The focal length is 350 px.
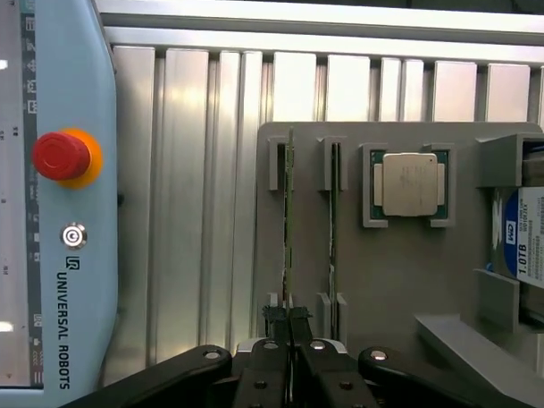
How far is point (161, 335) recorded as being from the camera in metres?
0.263

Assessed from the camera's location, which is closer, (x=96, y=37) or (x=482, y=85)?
(x=96, y=37)

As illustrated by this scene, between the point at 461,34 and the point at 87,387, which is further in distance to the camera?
the point at 461,34

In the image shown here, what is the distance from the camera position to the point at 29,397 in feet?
0.765

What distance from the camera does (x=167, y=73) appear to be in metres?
0.259

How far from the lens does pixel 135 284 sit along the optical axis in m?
0.261

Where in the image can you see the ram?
(289,220)

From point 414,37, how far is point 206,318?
0.862 ft

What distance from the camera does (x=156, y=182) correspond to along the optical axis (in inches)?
10.27

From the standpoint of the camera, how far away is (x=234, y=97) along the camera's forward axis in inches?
10.28

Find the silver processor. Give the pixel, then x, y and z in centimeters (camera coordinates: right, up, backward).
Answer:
[408, 183], at (9.4, 1.4, -24.3)

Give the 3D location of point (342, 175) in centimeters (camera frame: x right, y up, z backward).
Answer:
(4.7, 1.9, -23.5)

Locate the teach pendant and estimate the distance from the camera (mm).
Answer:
(71, 105), 220 mm

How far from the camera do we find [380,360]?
97 millimetres

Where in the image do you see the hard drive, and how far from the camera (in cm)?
(533, 244), 21.1 cm

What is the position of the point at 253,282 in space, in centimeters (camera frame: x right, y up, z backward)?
(-1.4, -5.8, -26.3)

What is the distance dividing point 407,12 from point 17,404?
391mm

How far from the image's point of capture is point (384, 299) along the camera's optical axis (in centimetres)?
25.8

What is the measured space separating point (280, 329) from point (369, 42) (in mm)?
224

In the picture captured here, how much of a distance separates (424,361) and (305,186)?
0.515ft

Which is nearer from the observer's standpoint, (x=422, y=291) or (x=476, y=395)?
(x=476, y=395)
